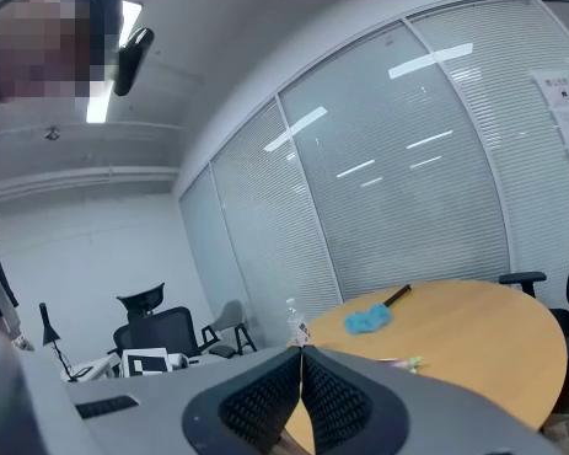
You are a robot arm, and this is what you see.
<question>Please report the distance between the lens and pixel 443,155. Roughly is fine.</question>
<answer>0.8 metres</answer>
<question>Depth ordering question: pixel 164,312 in front of pixel 198,280 relative to the camera? (yes/no)</question>
<answer>yes</answer>
<question>Is it pixel 231,228 or pixel 279,269 that's closer to the camera?</question>
<answer>pixel 279,269</answer>
<question>quick q: pixel 385,129 under 0.72 metres from the cam? (yes/no)</question>
<answer>no</answer>
<question>What's the z-distance of pixel 182,151 from the camera? Roughly is fine.</question>
<answer>2.6 metres</answer>
<question>Not the pixel distance, the real one: how far is pixel 231,228 from pixel 164,312? Roughly is fine.</question>
<answer>1.1 metres</answer>
<question>Could you tell me how far apart pixel 443,155 and pixel 182,151 really are? Roughly is fine.</question>
<answer>3.1 metres</answer>
